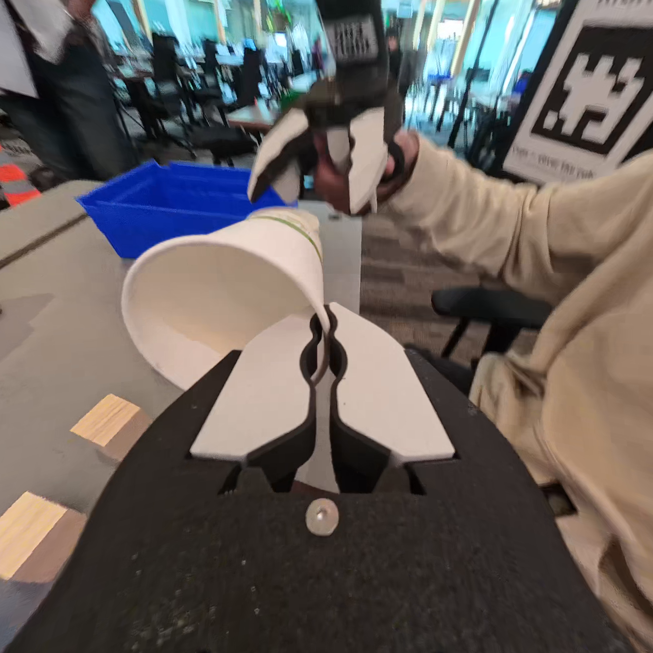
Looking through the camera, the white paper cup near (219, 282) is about 13.9 centimetres away.
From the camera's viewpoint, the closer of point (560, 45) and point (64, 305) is point (64, 305).
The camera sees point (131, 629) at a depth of 3.8 centimetres.
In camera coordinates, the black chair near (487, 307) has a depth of 50.5 centimetres.
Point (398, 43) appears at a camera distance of 355.1 centimetres.
